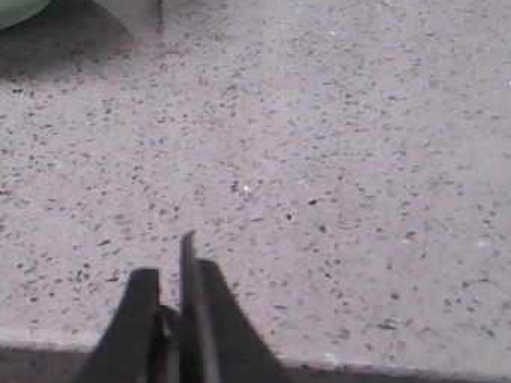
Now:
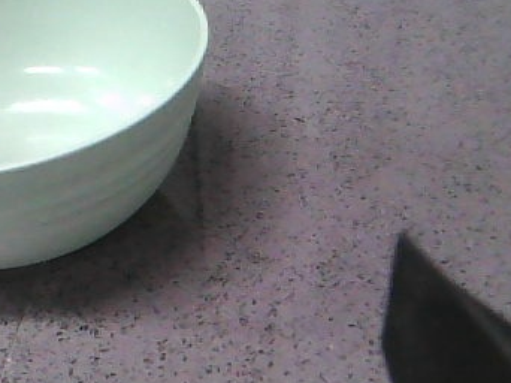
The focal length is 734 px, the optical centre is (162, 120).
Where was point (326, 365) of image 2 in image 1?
[296, 114]
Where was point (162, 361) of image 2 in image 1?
[107, 114]
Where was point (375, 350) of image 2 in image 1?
[353, 101]
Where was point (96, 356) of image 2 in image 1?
[30, 112]
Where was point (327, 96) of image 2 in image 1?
out of view
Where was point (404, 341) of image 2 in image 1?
on the gripper
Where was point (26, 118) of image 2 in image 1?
out of view
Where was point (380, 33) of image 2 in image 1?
out of view
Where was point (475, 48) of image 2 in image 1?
out of view
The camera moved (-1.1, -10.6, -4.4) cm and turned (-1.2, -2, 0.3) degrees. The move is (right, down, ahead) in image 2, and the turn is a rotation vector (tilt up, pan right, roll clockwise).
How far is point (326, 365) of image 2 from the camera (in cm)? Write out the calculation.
In image 1: (296, 114)
Lens distortion: small
Corrected for the turn = (296, 114) rotated by (1.2, 2, -0.3) degrees = (323, 98)
Disparity in y = 98 - 365 = -267 px
Pixels from centre = 98 - 120 = -22 px
Depth = (focal length · move down - pixels from centre · move ahead) / disparity = (734 · (-10.6) - (-22) · (-4.4)) / (-267) = (-7780.4 - 96.8) / (-267) = -7877.2 / (-267) = 29.5 cm
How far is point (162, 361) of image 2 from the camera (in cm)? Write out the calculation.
In image 1: (107, 114)
Lens distortion: small
Corrected for the turn = (107, 114) rotated by (1.2, 2, -0.3) degrees = (133, 99)
Disparity in y = 99 - 361 = -262 px
Pixels from centre = 99 - 120 = -21 px
Depth = (focal length · move down - pixels from centre · move ahead) / disparity = (734 · (-10.6) - (-21) · (-4.4)) / (-262) = (-7780.4 - 92.4) / (-262) = -7872.8 / (-262) = 30.0 cm
